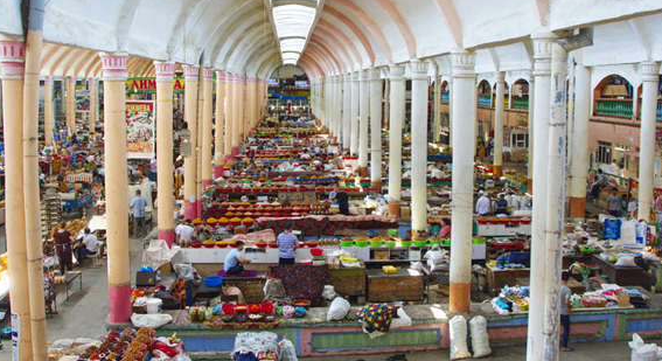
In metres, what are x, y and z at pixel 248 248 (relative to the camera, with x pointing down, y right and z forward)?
(1.35, -1.65, 13.67)

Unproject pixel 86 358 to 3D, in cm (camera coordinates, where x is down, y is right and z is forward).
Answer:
(222, -305, 854)

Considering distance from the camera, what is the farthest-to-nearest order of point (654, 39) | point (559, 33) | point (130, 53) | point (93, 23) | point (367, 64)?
point (367, 64) > point (654, 39) > point (130, 53) > point (93, 23) > point (559, 33)

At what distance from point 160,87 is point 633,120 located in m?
16.8

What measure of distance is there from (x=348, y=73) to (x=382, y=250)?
19529mm

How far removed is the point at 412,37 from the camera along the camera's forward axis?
568 inches

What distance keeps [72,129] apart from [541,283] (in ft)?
130

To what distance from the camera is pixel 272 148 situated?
32.1 m

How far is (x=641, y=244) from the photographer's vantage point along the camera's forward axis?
14.9 metres

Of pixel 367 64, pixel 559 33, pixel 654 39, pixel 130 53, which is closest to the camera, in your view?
pixel 559 33

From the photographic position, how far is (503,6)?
9.08m

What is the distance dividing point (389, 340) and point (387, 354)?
219mm

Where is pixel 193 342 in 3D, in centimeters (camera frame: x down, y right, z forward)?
(242, -206, 1023)

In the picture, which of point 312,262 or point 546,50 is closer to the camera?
point 546,50

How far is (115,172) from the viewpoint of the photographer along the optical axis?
10.5 metres

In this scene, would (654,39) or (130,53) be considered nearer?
(130,53)

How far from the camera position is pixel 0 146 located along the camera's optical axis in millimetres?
34805

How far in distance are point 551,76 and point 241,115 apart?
3110 cm

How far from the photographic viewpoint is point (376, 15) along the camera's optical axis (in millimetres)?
17171

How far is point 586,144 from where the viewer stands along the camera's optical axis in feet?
62.3

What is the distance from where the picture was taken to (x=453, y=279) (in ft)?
36.1

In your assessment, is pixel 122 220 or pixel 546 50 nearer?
pixel 546 50

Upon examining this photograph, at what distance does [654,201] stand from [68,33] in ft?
53.0
